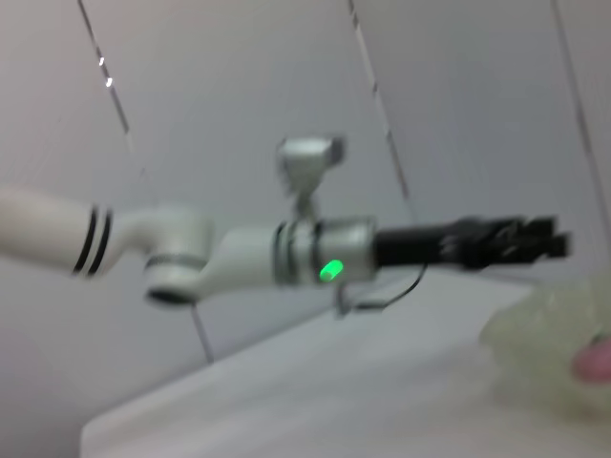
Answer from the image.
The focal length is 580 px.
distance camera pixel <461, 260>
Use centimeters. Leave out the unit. 47.7
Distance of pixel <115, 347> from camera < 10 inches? no
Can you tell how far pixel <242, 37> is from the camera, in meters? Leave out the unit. 0.864
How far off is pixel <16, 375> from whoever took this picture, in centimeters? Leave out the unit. 78.9
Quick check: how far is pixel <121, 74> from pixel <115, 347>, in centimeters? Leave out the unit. 38.6
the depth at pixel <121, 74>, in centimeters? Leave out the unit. 80.9
